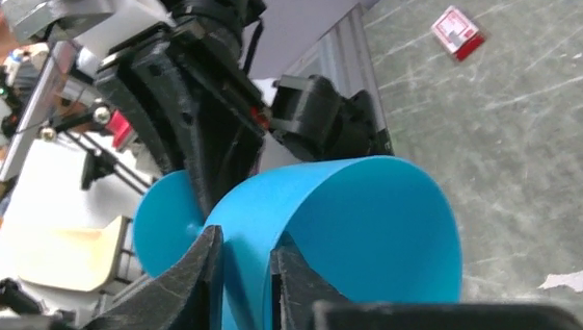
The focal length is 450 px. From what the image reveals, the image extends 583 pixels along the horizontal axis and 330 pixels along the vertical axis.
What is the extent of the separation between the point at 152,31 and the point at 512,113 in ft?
1.184

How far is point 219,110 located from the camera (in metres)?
0.273

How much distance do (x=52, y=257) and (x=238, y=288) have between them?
8.724ft

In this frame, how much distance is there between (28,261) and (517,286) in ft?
8.438

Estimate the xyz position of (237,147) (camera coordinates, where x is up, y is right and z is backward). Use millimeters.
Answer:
(11, -35, -285)

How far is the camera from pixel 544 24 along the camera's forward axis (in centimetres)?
47.4

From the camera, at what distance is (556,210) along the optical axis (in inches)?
15.29

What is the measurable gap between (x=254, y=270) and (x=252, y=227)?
0.016m

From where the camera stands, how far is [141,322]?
0.070m

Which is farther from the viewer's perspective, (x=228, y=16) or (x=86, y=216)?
(x=86, y=216)

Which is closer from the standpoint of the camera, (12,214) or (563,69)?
(563,69)

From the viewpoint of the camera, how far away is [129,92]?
0.260 meters

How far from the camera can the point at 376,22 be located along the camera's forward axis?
0.702 metres

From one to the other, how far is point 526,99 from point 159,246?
382mm

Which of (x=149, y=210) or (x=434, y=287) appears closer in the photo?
(x=434, y=287)

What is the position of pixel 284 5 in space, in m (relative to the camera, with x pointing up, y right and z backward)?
(0.262, -0.013, -0.751)

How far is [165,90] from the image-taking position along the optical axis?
0.842ft

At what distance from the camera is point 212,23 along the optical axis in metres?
0.299

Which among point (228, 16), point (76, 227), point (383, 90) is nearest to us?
point (228, 16)

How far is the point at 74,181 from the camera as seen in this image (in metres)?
2.782

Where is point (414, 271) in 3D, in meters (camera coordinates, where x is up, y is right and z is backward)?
(-0.042, 0.048, -0.178)

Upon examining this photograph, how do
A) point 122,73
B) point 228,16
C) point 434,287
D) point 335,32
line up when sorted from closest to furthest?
1. point 434,287
2. point 122,73
3. point 228,16
4. point 335,32

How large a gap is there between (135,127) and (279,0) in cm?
53.3
